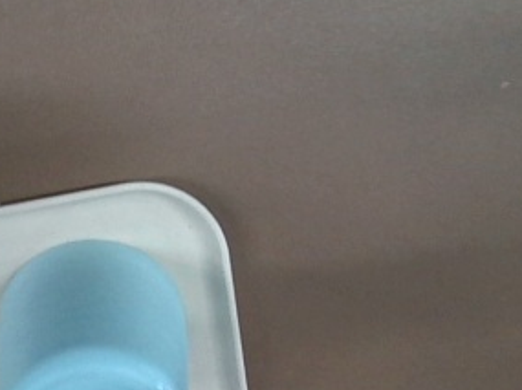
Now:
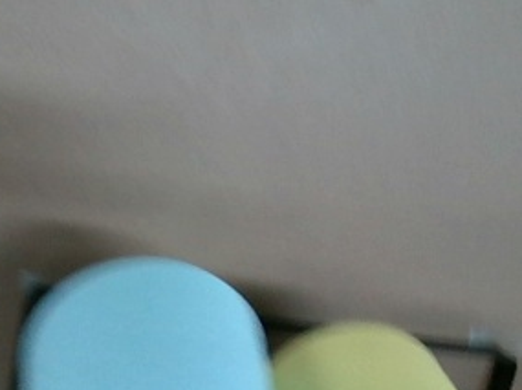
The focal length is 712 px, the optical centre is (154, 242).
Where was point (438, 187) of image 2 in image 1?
out of view
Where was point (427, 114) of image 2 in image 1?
out of view
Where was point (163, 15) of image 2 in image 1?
out of view
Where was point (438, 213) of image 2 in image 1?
out of view
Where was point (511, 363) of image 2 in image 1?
out of view
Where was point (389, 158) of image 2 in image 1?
out of view
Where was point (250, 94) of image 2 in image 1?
out of view
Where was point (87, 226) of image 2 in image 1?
out of view
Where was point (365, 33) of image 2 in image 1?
out of view
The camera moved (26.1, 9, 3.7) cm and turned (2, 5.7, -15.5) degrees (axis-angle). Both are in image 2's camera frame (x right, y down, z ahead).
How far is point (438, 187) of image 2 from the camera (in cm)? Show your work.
In image 1: out of view, so can't triangulate
Estimated depth ≈ 31.6 cm
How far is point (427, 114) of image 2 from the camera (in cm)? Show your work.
In image 1: out of view, so can't triangulate
Estimated depth ≈ 30.6 cm
